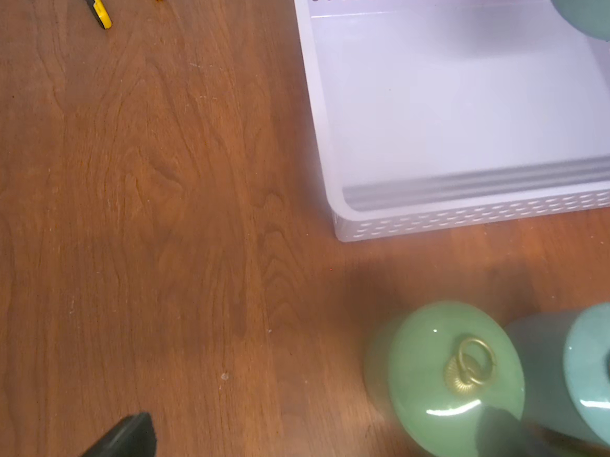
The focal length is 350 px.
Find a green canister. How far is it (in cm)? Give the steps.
Position in the image: (442, 364)
Opposite edges: (400, 423), (498, 325)
Size in pixels = sqrt((498 - 400)^2 + (423 - 325)^2) = 139 px
Real size: about 7.7 cm
Depth = focal length * real size / size in pixels = 350 * 7.7 / 139 = 19.4 cm
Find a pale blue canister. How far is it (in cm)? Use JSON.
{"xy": [609, 369], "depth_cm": 19.5}
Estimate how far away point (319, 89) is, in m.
0.252
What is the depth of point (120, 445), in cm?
7.4
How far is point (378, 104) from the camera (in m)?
0.344
